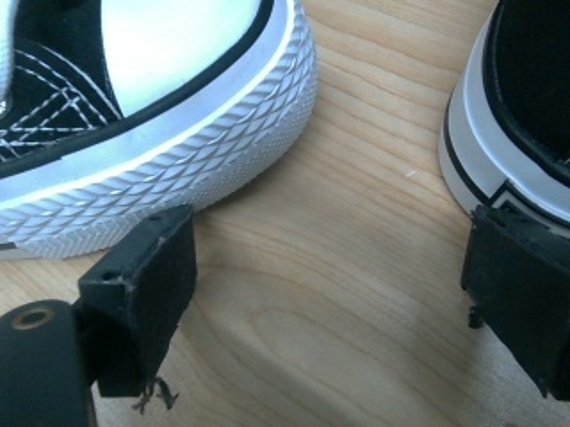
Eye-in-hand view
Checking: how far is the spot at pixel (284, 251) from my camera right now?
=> 4.4 in.
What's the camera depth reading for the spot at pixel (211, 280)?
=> 4.2 in.
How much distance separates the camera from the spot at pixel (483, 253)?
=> 3.2 in.
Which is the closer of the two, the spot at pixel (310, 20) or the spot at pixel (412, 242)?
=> The spot at pixel (412, 242).
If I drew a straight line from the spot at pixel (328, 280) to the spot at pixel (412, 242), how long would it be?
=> 1.1 in.
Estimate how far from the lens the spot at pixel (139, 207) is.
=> 3.7 in.
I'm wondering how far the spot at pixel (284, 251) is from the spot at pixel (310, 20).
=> 4.0 in.
